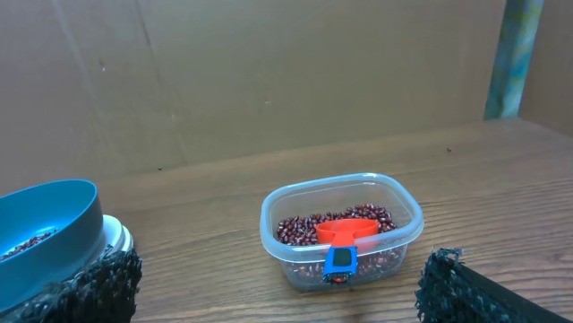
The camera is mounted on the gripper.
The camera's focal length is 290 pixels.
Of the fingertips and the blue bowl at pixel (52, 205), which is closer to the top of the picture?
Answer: the blue bowl at pixel (52, 205)
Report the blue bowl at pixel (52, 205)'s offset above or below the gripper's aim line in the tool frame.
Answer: down 5.8 inches
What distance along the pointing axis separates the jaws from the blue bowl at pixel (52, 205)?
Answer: roughly 10.1 inches
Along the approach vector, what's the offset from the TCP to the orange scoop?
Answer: roughly 6.0 inches
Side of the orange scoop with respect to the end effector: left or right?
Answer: right
